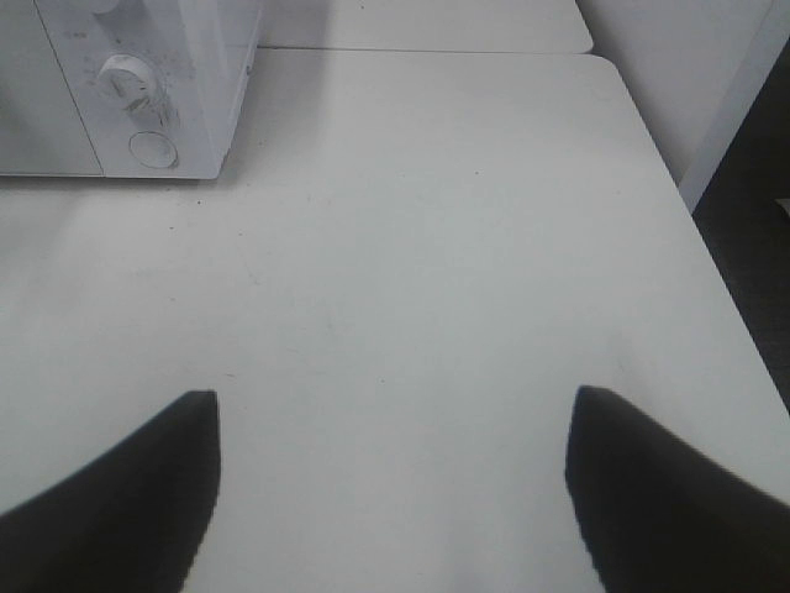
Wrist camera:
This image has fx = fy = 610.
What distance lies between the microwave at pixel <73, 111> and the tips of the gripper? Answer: 44.5 centimetres
